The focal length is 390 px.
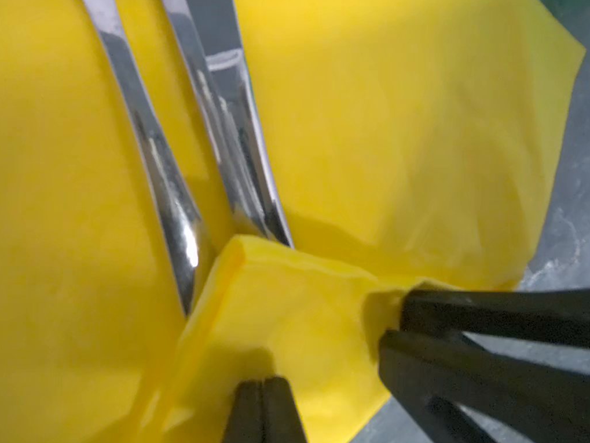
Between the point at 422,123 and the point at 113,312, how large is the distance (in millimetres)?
96

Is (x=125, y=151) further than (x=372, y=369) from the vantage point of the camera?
No

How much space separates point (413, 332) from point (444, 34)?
79 mm

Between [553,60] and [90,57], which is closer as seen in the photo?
[90,57]

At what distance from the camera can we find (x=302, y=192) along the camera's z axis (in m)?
0.102

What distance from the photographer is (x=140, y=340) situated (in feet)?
0.295

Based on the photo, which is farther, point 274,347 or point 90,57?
point 274,347

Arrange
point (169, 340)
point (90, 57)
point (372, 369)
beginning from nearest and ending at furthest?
point (90, 57)
point (169, 340)
point (372, 369)

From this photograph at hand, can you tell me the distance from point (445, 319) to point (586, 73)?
0.361ft

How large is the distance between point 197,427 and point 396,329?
6.1cm

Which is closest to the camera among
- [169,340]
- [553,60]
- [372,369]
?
[169,340]

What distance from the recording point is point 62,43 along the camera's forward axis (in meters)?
0.069

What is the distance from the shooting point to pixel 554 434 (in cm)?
7.9

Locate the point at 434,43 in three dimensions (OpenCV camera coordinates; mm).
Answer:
(40, -48, 113)

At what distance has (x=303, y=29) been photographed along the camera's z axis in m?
0.093

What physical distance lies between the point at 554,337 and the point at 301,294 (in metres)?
0.057

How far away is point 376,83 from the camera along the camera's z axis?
10.6 centimetres

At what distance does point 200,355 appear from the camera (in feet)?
0.288

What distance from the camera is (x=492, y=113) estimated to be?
0.131 meters

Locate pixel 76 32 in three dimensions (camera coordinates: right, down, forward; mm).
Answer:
(-43, -35, 70)

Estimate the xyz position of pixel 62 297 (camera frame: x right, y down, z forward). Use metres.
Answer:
(-0.049, 0.015, 0.080)

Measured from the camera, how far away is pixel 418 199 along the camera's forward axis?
123 millimetres

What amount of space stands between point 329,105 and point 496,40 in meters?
0.065
